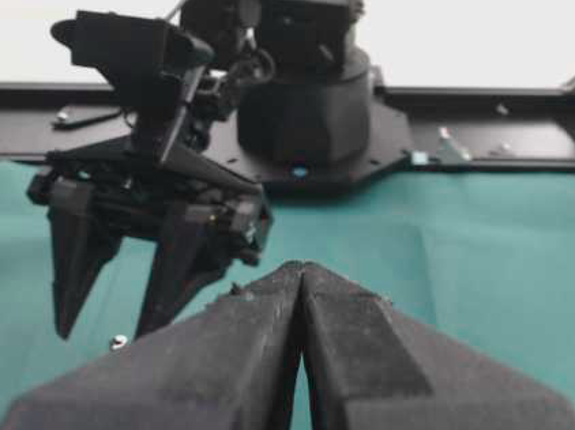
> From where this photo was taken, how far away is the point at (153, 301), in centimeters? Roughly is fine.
39 centimeters
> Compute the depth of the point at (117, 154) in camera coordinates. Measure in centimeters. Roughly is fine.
42 centimeters
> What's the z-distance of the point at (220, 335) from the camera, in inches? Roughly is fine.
3 inches
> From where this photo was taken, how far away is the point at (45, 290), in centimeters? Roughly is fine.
56 centimeters
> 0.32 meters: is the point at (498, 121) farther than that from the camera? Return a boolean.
True
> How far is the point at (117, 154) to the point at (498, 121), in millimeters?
467 millimeters
